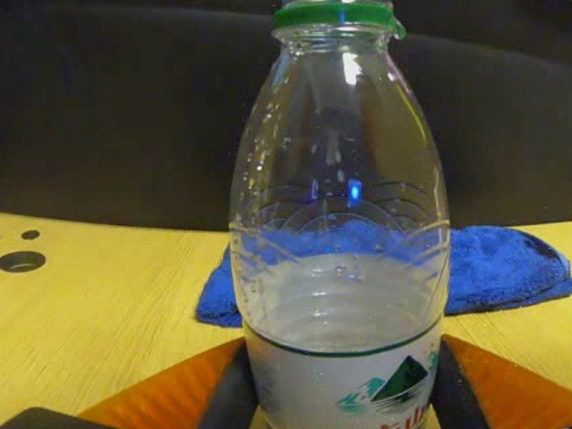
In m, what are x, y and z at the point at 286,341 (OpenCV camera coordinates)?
(-0.001, 0.040, 0.112)

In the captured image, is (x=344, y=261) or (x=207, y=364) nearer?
(x=344, y=261)

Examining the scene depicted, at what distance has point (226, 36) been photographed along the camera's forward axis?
0.353 m

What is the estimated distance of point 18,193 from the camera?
0.433 metres

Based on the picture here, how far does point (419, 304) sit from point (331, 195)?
42 mm

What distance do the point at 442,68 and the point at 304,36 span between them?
13.49 inches

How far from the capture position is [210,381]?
0.404 feet

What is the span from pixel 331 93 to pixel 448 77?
35.1cm

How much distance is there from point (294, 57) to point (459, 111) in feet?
1.195

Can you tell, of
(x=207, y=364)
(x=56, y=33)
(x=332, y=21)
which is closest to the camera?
(x=332, y=21)

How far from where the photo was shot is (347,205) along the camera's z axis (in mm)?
100

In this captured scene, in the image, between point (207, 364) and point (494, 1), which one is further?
point (494, 1)

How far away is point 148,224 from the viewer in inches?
17.86

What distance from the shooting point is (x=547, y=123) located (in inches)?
16.18

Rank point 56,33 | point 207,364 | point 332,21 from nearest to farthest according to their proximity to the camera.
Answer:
point 332,21
point 207,364
point 56,33

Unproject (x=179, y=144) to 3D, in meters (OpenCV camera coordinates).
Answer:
(-0.106, -0.075, 0.407)

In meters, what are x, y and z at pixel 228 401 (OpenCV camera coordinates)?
(-0.018, 0.064, 0.117)

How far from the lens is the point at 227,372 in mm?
131

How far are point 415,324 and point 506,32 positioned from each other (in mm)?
400

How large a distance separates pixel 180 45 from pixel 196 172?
14.3 centimetres

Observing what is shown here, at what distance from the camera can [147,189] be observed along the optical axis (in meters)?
0.433

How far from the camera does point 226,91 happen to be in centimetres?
38.1

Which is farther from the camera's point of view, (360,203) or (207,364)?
(207,364)
